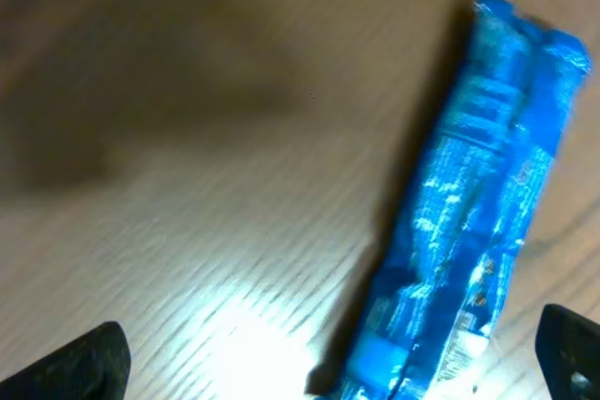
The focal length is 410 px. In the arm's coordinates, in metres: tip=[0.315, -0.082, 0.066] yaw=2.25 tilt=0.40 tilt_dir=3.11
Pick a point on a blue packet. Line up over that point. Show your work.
Blue packet: at (443, 276)
Spot straight below the gripper: (273, 261)
Error right in the picture ≈ 0.066 m
Error up in the picture ≈ -0.004 m
Picture right, in the arm's axes = (cos(yaw), sin(yaw)) = (cos(2.25), sin(2.25)) = (-0.628, 0.778)
Picture up, in the arm's axes = (-sin(yaw), cos(yaw)) = (-0.778, -0.628)
Move = error right × picture right + error up × picture up = 0.066 × (-0.628, 0.778) + (-0.004) × (-0.778, -0.628) = (-0.038, 0.054) m
New position = tip + move = (0.315, -0.082) + (-0.038, 0.054) = (0.277, -0.028) m
Distance to move = √((-0.038)² + 0.054²) = 0.066 m
Already lined up (within 0.02 m)? 0.066 ≥ 0.02, so no
